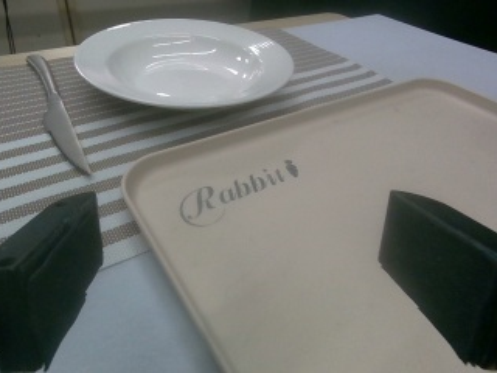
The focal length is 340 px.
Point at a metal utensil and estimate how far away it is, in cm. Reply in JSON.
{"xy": [58, 125], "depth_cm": 27.8}
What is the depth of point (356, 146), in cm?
28.2
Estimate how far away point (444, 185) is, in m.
0.253
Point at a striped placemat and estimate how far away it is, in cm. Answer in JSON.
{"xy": [8, 171], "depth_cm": 23.7}
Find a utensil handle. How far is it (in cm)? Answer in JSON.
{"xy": [34, 59], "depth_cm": 36.5}
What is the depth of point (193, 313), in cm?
15.4
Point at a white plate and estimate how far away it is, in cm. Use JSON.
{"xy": [182, 64], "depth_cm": 37.8}
